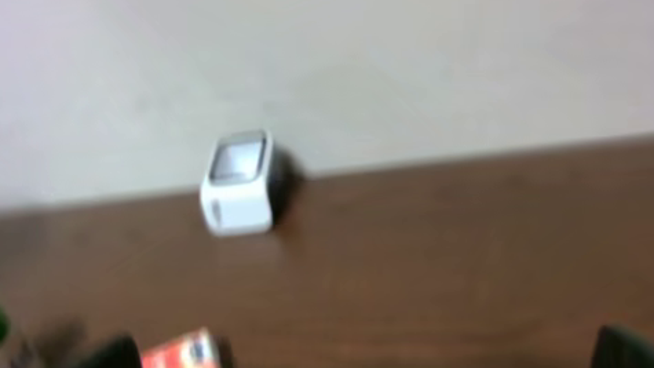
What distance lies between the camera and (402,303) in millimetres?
399

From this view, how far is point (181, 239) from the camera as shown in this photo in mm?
587

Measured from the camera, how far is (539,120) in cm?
54.6

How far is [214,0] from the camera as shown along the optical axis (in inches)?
22.14

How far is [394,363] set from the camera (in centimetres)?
34.6

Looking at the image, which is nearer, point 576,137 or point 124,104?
point 576,137

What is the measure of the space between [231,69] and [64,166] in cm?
34.5

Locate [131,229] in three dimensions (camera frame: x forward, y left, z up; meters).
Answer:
(0.643, 0.272, -0.064)

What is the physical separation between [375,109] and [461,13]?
0.15 m

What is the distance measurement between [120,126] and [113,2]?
172mm

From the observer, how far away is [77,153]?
72.0 centimetres

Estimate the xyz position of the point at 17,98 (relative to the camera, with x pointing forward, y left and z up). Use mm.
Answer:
(694, 454, 125)

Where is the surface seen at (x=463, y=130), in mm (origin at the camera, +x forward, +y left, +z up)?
(573, -178, 70)

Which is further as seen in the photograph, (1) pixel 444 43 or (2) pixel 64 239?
(2) pixel 64 239

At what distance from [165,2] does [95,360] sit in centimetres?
57.8

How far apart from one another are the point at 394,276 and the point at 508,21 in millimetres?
316

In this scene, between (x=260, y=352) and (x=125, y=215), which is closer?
(x=260, y=352)

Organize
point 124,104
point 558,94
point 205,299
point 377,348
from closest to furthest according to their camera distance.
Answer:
point 377,348 < point 205,299 < point 558,94 < point 124,104

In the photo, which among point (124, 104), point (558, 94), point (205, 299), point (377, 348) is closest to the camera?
point (377, 348)

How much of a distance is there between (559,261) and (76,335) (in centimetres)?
48.6

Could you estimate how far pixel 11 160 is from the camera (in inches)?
29.77

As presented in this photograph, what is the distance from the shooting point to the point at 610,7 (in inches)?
18.50

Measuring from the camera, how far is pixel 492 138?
1.868ft
